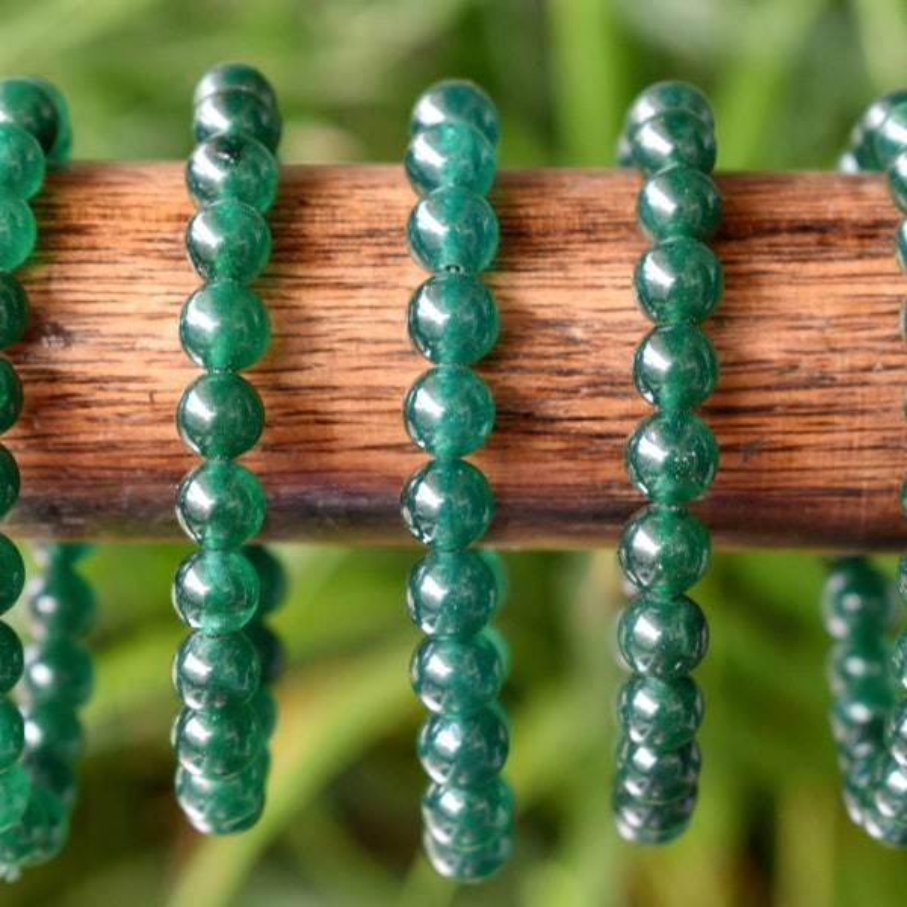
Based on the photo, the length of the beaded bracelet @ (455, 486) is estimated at 6.9 cm.
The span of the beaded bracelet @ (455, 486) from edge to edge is 0.7 cm.
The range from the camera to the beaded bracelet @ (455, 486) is 16.7 cm.
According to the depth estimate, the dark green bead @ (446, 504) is 16.6 cm from the camera.
